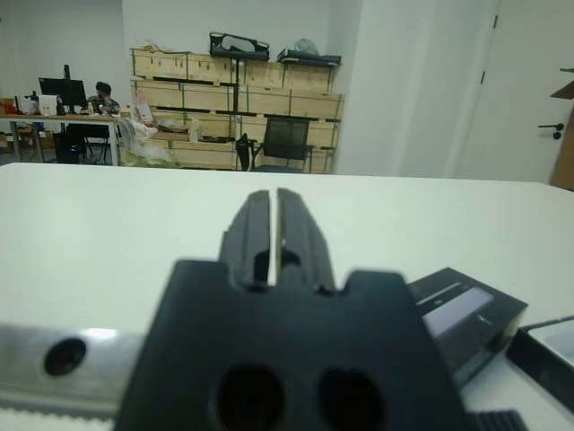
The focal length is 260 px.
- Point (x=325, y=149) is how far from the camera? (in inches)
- About 111.1 in from the camera.
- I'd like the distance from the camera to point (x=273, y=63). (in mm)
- Maybe 2681 mm.
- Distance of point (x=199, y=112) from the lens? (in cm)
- Roughly 276.4 cm from the viewpoint.
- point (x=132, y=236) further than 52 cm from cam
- No.
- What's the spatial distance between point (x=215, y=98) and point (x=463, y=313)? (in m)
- Looks like 2.954 m.
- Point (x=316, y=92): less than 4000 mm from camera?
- Yes.
